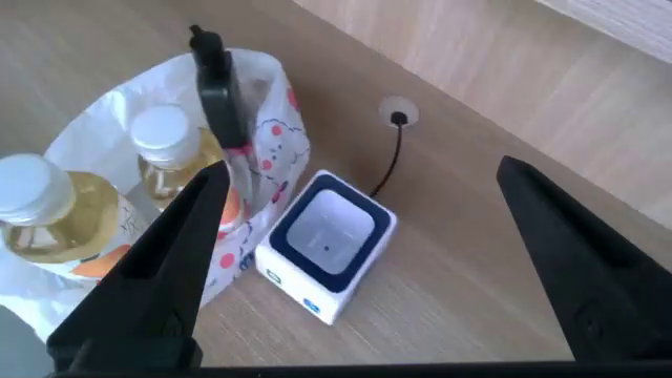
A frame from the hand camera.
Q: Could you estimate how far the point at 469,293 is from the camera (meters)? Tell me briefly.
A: The distance from the camera to the point at 469,293 is 0.358 m.
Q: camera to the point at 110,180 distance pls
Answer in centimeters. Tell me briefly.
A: The estimated depth of the point at 110,180 from the camera is 37.0 cm.
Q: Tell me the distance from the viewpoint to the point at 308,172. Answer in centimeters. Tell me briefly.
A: Along the camera's viewing axis, the point at 308,172 is 41.2 cm out.
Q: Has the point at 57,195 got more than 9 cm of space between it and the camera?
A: yes
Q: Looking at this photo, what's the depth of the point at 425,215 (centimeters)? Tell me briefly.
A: The point at 425,215 sits 40.1 cm from the camera.
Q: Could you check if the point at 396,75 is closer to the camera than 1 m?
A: yes
